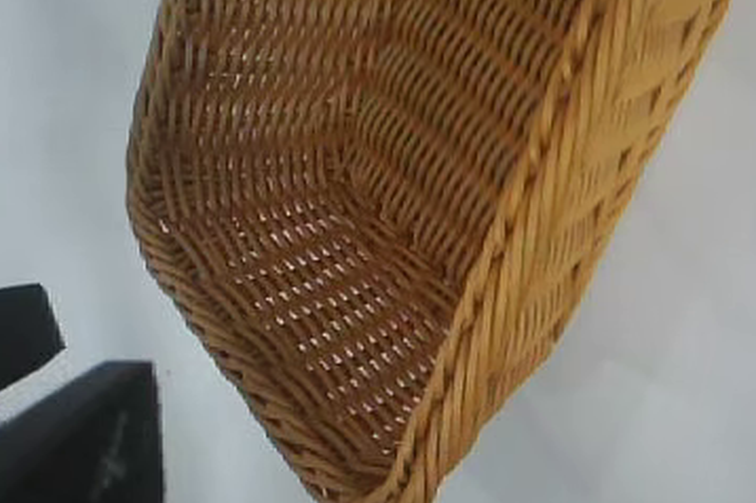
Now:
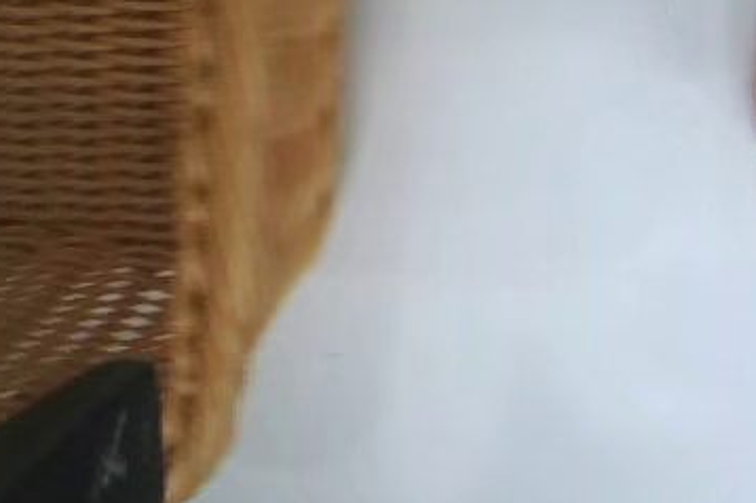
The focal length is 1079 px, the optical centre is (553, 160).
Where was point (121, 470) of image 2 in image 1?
on the gripper
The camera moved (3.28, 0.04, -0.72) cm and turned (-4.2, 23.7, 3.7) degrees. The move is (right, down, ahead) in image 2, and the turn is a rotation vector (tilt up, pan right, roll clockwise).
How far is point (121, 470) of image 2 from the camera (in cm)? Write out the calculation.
Same point in image 1: it moves with the camera, so can't triangulate
Depth ~ 10.9 cm
